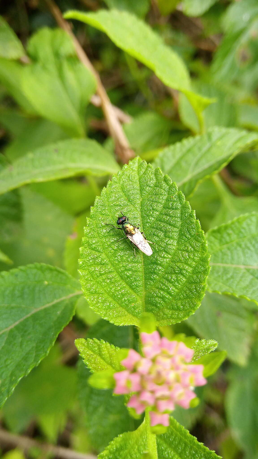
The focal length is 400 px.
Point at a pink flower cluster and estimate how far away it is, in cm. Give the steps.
Position in the image: (159, 377)
Opposite edges: (136, 413), (181, 342)
Size in pixels = √((181 - 136)² + (413 - 342)²) = 84 px
Actual size ≈ 1.6 cm
Depth = focal length × actual size / size in pixels = 400 × 1.6 / 84 = 7.6 cm
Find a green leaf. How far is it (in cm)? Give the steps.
Position in the image: (141, 271)
Opposite edges: (138, 157), (138, 324)
Size in pixels = 324 - 157 = 167 px
Actual size ≈ 3.8 cm
Depth = focal length × actual size / size in pixels = 400 × 3.8 / 167 = 9.1 cm
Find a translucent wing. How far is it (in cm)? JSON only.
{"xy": [140, 242], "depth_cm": 9.6}
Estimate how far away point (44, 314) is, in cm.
10.1
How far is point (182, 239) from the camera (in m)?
0.09
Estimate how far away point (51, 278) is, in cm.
10.5
